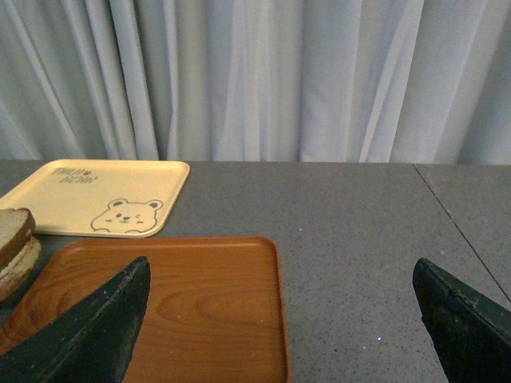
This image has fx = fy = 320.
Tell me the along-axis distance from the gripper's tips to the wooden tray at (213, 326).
I'd say 6.1 inches.
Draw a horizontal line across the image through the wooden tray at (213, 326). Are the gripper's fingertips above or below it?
In the image, the gripper's fingertips are above the wooden tray at (213, 326).
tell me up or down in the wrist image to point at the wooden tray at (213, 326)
Should be down.
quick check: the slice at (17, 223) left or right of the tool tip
Going by the photo, left.
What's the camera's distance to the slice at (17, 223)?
Depth: 15.3 inches.
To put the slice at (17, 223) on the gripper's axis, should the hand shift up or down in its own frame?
Shift down.
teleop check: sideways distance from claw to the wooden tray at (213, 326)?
I'd say 2.2 inches to the left.
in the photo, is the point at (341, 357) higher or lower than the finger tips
The point at (341, 357) is lower in the photo.
